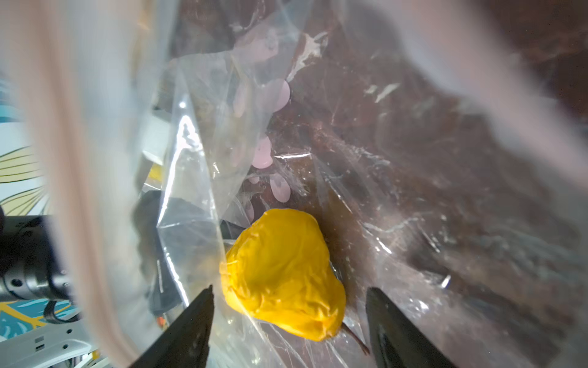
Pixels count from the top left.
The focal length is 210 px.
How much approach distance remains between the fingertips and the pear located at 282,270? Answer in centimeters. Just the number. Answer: 2.1
